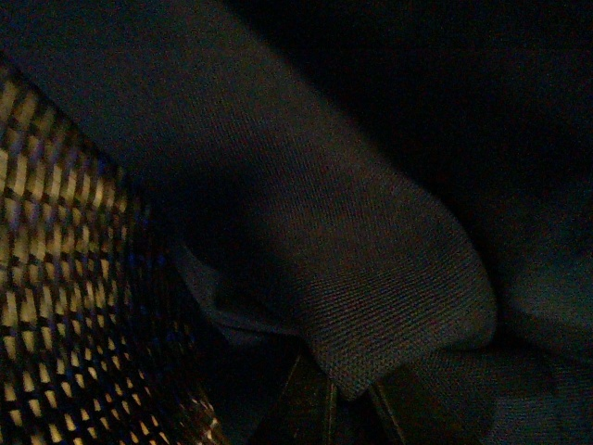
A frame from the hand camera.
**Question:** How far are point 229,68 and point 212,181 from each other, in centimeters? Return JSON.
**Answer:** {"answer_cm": 2.8}

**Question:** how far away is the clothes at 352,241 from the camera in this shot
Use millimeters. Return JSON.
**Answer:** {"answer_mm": 78}

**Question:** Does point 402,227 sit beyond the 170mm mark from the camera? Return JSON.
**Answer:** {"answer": false}

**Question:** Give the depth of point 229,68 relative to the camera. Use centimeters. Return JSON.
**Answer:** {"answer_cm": 8.8}

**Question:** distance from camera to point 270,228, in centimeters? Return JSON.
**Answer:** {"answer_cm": 7.9}

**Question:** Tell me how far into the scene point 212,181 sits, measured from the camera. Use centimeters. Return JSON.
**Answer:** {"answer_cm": 8.8}

